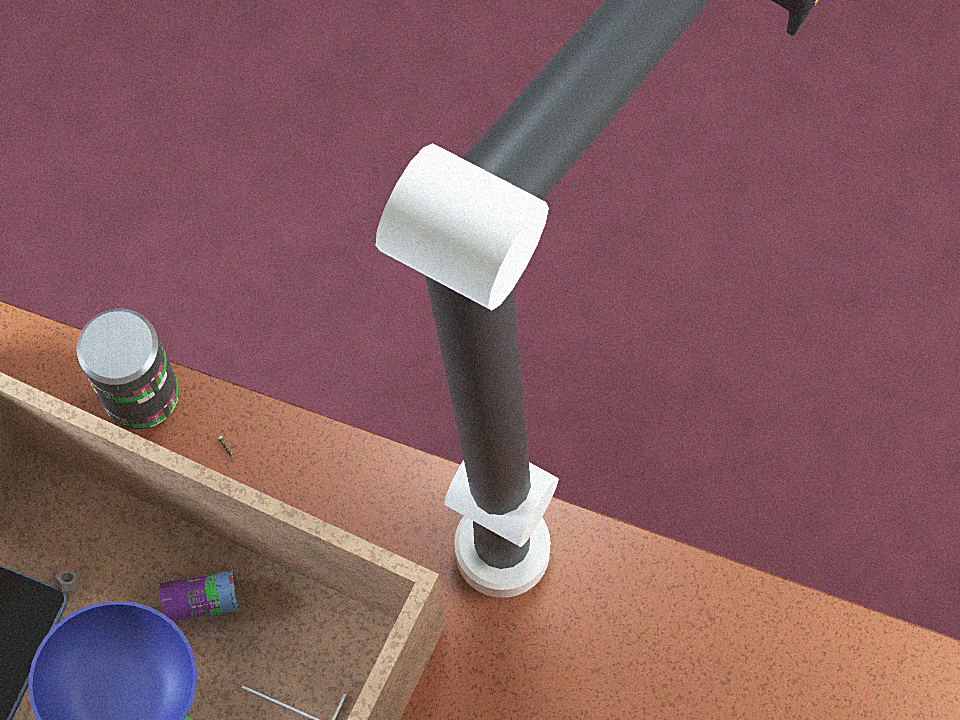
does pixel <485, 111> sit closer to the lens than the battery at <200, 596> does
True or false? False.
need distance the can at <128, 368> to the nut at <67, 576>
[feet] 0.6
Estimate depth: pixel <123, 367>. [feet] 5.5
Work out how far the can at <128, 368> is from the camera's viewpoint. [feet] 5.5
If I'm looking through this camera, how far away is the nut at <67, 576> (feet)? 5.7
